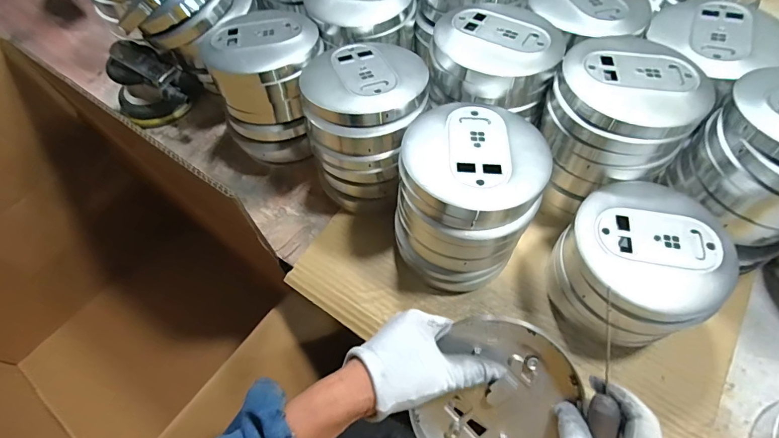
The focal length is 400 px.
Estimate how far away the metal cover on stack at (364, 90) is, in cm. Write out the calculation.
Edges: (299, 83), (428, 83)
True span: about 14.0 cm
Span in the image = 428 - 299 = 129 px
Depth = focal length * true span / span in the image = 400 * 14.0 / 129 = 43.4 cm
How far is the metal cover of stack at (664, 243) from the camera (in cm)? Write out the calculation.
Edges: (577, 252), (737, 252)
True span: about 14.7 cm
Span in the image = 737 - 577 = 160 px
Depth = focal length * true span / span in the image = 400 * 14.7 / 160 = 36.8 cm
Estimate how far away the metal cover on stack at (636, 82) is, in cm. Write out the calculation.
Edges: (561, 64), (709, 112)
True span: about 15.3 cm
Span in the image = sqrt((709 - 561)^2 + (112 - 64)^2) = 156 px
Depth = focal length * true span / span in the image = 400 * 15.3 / 156 = 39.2 cm
